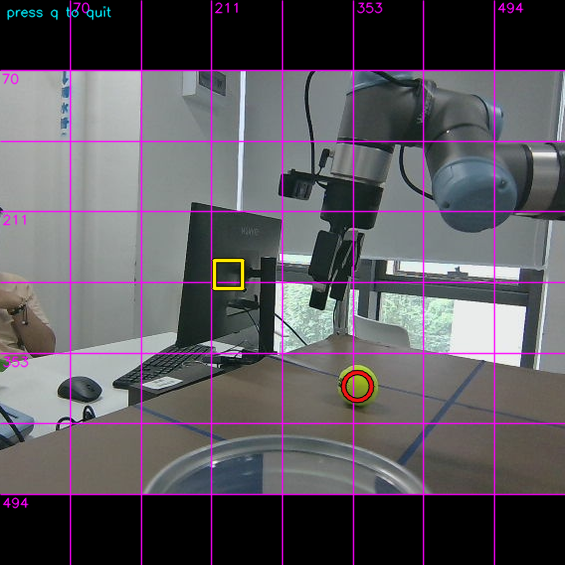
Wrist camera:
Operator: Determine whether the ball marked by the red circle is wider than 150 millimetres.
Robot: No
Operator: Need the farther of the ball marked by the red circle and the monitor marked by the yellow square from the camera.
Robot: The monitor.
